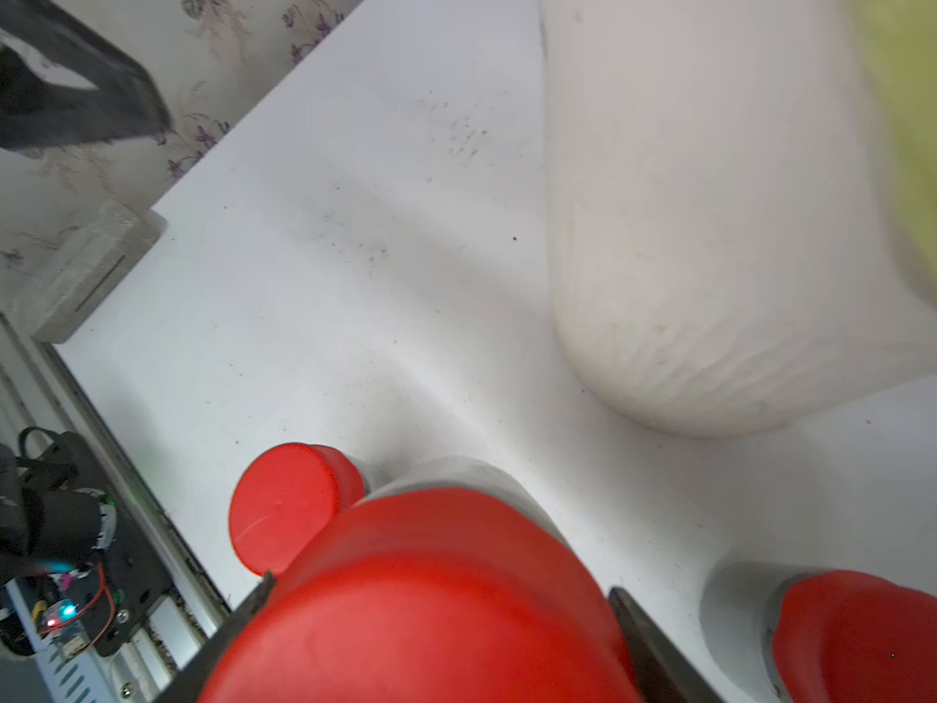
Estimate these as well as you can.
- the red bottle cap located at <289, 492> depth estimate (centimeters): 22
